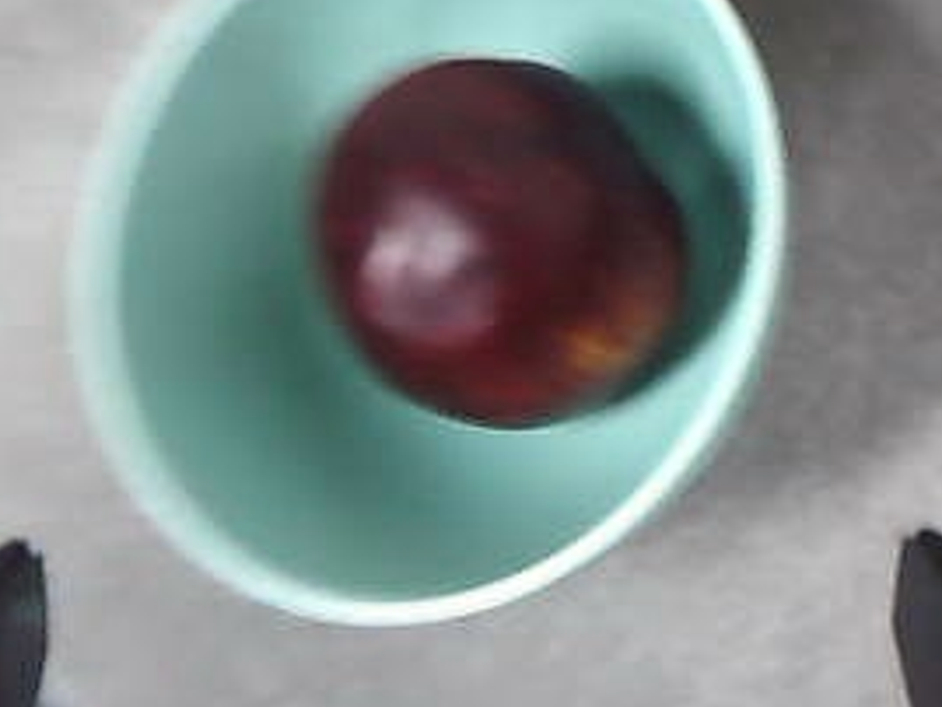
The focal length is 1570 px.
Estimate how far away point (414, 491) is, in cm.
26.9
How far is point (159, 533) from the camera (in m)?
0.32
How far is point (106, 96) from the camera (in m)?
0.35
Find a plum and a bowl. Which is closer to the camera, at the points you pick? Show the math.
Plum: at (502, 243), depth ≈ 23.0 cm
Bowl: at (194, 393), depth ≈ 26.9 cm
Comparison: 23.0 < 26.9
Answer: plum
